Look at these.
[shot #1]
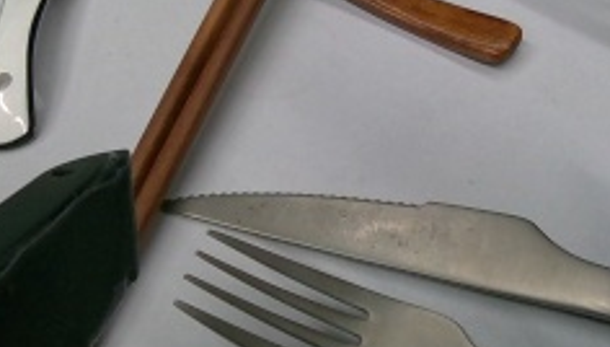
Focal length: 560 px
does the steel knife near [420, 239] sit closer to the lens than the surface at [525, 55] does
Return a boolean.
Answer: True
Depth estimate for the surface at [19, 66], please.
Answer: About 18.2 centimeters.
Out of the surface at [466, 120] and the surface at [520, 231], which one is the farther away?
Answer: The surface at [466, 120].
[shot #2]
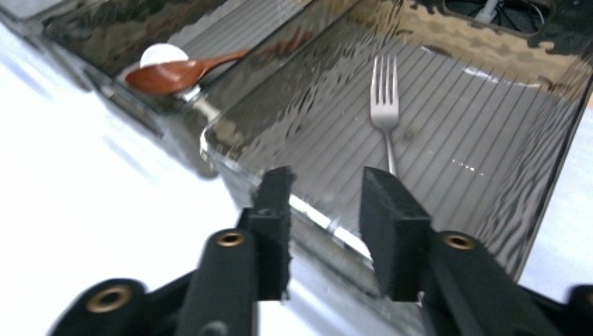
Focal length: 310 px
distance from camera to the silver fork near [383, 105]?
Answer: About 25.8 centimeters.
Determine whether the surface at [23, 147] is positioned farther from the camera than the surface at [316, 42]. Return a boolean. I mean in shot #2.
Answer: True
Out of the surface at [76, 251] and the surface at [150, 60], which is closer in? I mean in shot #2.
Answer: The surface at [76, 251].
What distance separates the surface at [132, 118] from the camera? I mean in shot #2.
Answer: About 24.0 centimeters.
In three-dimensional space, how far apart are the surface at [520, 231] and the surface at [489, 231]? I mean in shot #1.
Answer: About 0.7 centimeters.
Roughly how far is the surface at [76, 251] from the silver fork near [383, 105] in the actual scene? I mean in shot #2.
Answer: About 26.0 centimeters.
